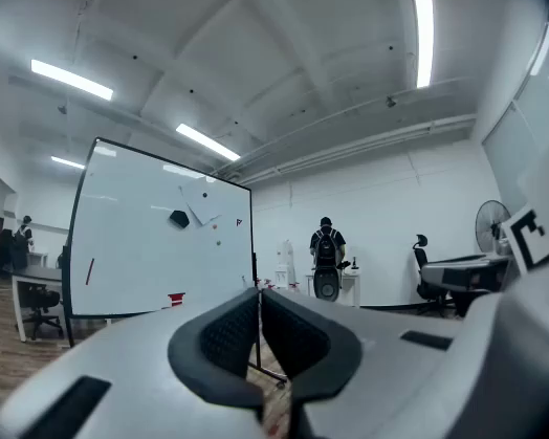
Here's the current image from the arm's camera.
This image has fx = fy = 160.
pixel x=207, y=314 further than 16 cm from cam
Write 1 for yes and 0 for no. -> 0
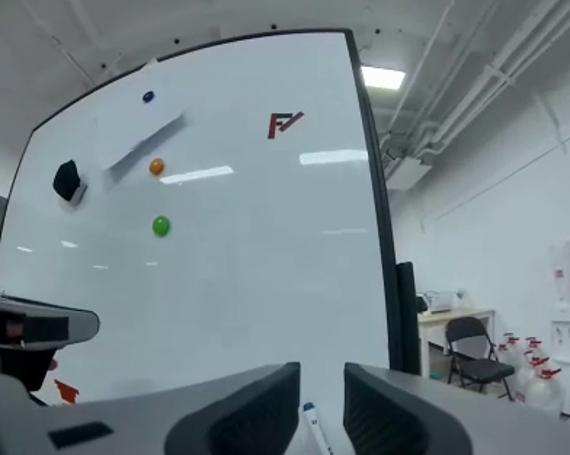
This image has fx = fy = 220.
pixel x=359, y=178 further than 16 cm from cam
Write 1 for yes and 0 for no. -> 1
